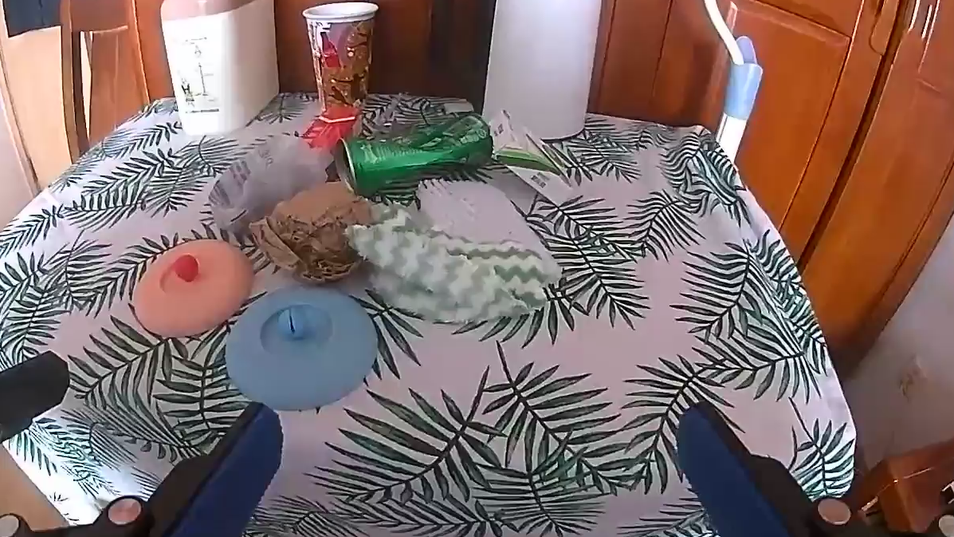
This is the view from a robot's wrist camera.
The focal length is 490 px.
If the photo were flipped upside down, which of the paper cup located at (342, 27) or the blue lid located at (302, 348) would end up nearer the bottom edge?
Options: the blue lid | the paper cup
the paper cup
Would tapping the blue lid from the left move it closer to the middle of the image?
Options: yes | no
yes
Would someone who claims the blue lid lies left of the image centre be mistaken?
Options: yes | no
no
